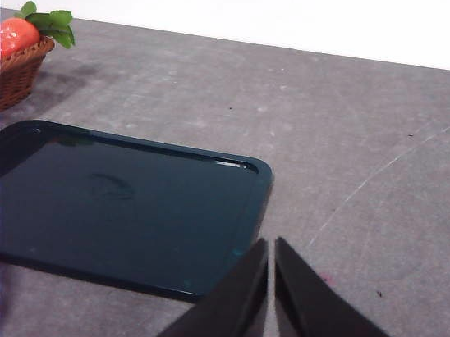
I need the approach-axis distance from the fingertips to the flat black tray located at (x=124, y=205).
Answer: About 0.162 m
How far left/right must the TCP travel to sit in line with the flat black tray located at (x=124, y=205)?
Answer: 0.118 m to the left
